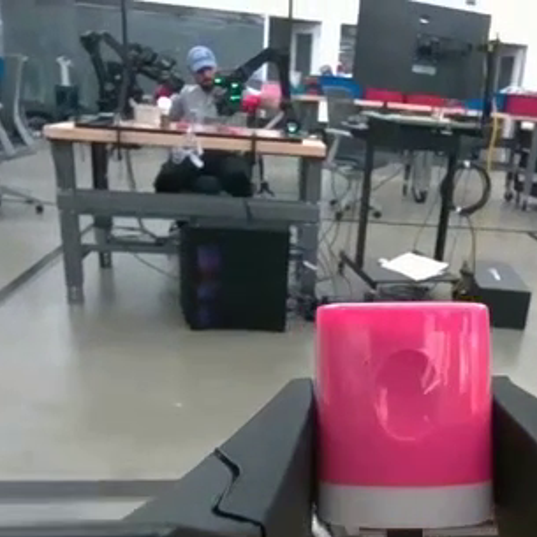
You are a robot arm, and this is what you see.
Question: is the pink block seen at [404, 377] over 40 millimetres wide
Answer: no

Question: What's the range from the camera to the pink block seen at [404, 377] in mm? Tell me briefly.
Answer: About 87 millimetres from the camera.

